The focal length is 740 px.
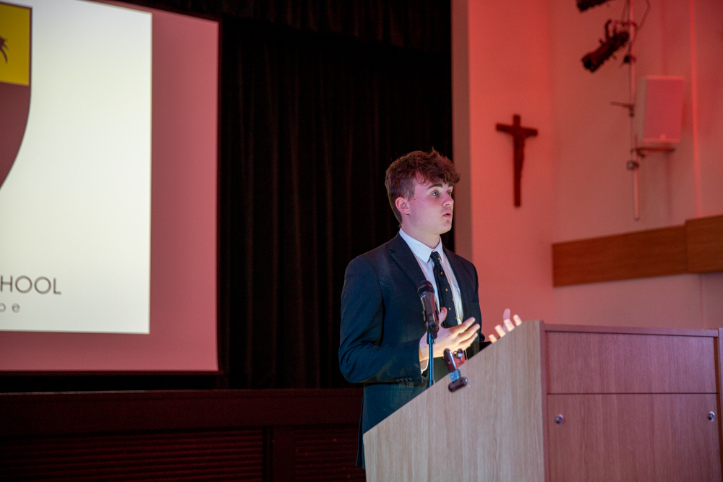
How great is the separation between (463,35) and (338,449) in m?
2.97

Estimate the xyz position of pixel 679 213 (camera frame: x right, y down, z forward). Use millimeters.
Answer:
(1919, -166, 4469)

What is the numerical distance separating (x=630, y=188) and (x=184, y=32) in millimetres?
2969

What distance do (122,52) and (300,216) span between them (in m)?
1.54

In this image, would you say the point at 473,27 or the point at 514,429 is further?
the point at 473,27

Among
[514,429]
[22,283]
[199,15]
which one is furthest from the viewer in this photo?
[199,15]

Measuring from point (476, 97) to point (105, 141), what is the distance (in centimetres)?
251

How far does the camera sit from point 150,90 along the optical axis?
4316 millimetres

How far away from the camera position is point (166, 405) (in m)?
3.87

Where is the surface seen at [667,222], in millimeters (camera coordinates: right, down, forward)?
(1875, -115, 4531)

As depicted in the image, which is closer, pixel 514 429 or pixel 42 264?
pixel 514 429

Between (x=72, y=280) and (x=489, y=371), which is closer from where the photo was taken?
(x=489, y=371)

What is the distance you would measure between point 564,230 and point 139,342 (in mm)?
3009

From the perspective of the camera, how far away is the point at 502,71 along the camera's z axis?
5328 millimetres

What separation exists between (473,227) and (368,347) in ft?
10.6

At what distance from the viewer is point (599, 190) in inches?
197

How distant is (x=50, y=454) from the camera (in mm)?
3676

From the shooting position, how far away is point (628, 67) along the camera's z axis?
4.80m

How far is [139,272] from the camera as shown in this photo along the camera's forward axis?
4.12 metres

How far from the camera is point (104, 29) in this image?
4.18 metres

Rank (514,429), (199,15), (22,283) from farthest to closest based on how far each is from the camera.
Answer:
(199,15) > (22,283) > (514,429)

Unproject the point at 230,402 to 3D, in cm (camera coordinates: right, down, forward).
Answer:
(-71, 88, 402)

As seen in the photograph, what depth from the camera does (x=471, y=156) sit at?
16.9 feet
